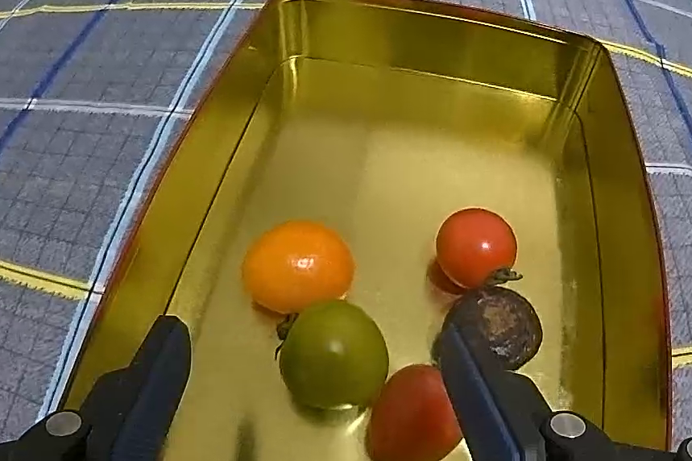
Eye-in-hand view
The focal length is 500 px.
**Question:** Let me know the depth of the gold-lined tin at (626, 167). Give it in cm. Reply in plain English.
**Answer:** In camera coordinates, the gold-lined tin at (626, 167) has a depth of 17.7 cm.

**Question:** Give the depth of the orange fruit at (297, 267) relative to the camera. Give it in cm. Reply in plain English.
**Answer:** From the viewpoint of this photo, the orange fruit at (297, 267) is 16.5 cm away.

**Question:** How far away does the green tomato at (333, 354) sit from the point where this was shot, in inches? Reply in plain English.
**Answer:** The camera is separated from the green tomato at (333, 354) by 5.6 in.

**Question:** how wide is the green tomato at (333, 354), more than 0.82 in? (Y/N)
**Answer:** Y.

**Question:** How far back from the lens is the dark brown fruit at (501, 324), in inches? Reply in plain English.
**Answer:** The camera sees the dark brown fruit at (501, 324) at a depth of 6.2 in.

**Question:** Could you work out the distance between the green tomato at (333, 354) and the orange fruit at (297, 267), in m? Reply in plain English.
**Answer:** The orange fruit at (297, 267) lies at a distance from the green tomato at (333, 354) of about 0.034 m.

